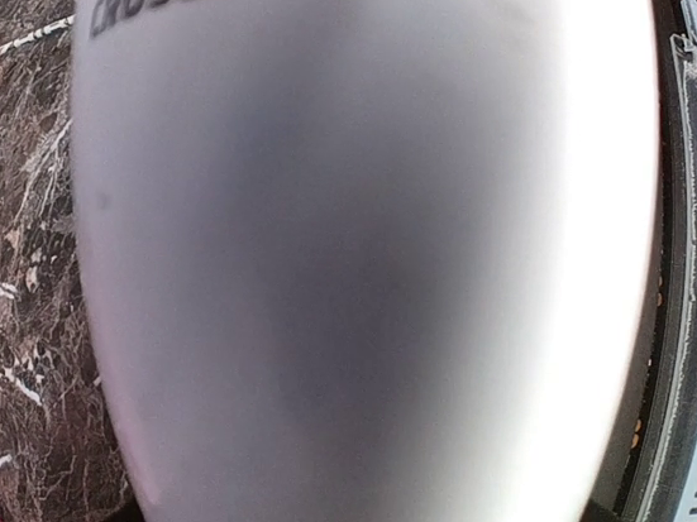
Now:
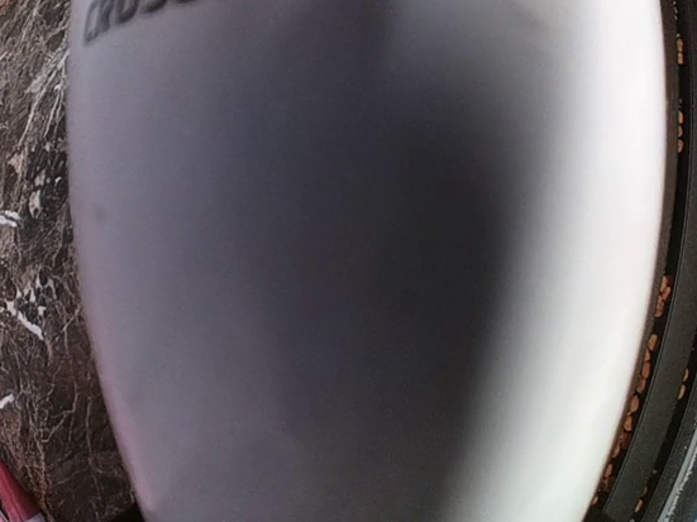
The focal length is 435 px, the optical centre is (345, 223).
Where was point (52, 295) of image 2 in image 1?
[50, 365]
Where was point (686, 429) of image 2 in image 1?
[641, 473]
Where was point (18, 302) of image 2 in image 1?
[16, 370]
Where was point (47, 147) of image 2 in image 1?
[43, 226]
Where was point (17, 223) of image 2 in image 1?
[14, 295]
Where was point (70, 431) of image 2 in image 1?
[67, 490]
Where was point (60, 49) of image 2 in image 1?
[53, 132]
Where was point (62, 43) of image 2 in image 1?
[55, 124]
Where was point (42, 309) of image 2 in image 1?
[40, 377]
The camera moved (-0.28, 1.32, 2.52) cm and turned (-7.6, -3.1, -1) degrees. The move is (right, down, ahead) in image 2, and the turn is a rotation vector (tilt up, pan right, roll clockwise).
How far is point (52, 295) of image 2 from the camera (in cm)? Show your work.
Match in image 1: (50, 365)
Lens distortion: too large to triangulate
Depth ≈ 20.5 cm
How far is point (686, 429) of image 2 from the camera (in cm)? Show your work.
Match in image 1: (641, 473)
Lens distortion: too large to triangulate
Depth ≈ 15.7 cm
